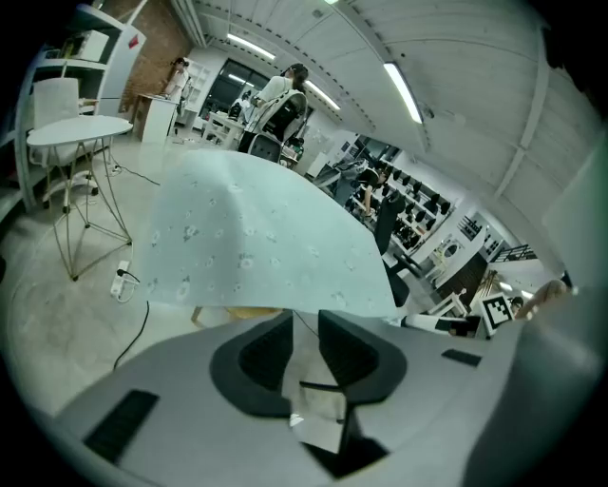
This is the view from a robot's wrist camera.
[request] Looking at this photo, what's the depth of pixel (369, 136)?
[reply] 4.06 meters.
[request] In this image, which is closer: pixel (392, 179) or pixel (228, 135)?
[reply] Pixel (228, 135).
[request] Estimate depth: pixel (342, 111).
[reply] 3.62 meters.
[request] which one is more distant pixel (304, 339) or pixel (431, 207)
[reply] Pixel (431, 207).
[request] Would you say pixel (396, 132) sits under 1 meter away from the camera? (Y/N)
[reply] N.
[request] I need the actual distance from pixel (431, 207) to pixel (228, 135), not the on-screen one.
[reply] 3.36 meters.
